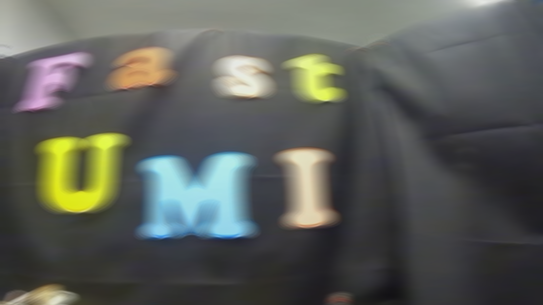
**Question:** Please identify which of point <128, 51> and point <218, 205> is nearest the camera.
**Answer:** point <218, 205>

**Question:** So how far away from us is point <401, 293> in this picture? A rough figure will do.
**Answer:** 83 centimeters

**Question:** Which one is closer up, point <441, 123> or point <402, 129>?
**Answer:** point <441, 123>

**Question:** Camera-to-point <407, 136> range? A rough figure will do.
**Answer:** 105 centimeters

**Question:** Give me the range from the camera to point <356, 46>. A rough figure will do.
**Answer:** 145 centimeters

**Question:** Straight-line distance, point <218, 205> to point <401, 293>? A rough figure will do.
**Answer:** 79 centimeters

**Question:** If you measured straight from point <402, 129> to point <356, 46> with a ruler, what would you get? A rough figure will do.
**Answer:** 70 centimeters

